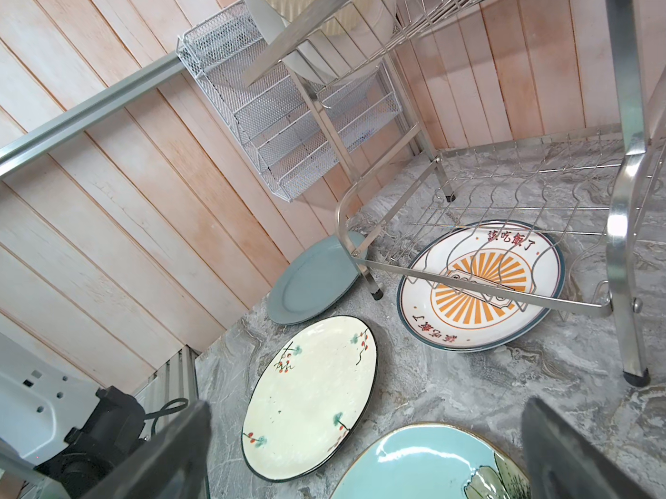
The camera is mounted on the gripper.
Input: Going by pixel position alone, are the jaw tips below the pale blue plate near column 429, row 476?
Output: No.
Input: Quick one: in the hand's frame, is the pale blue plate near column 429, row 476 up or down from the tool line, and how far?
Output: Shift 207 mm down.
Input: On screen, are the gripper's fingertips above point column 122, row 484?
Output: Yes.
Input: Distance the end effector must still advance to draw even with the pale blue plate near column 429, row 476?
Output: Roughly 97 mm.
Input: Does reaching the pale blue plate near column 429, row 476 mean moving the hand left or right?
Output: Right, no doubt.
